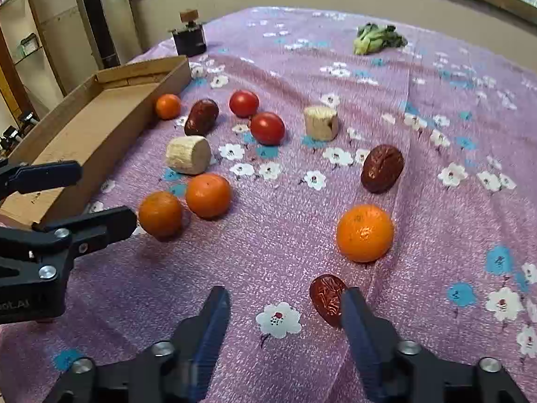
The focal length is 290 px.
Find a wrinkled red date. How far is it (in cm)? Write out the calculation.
Position in the image: (325, 290)
Endpoints: (323, 318), (329, 274)
Size in the image = √((329 - 323)² + (318 - 274)²) = 44 px
True size ≈ 2.5 cm
Distance from the camera = focal length × true size / size in the image = 290 × 2.5 / 44 = 16.5 cm
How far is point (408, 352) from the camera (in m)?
0.07
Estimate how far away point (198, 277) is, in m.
0.18
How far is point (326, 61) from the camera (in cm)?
38.3
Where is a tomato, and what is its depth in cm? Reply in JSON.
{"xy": [266, 126], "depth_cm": 24.5}
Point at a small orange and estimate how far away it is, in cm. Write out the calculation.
Position in the image: (364, 233)
Endpoints: (365, 204), (365, 262)
Size in the image = 262 - 204 = 58 px
True size ≈ 3.6 cm
Distance from the camera = focal length × true size / size in the image = 290 × 3.6 / 58 = 18.0 cm
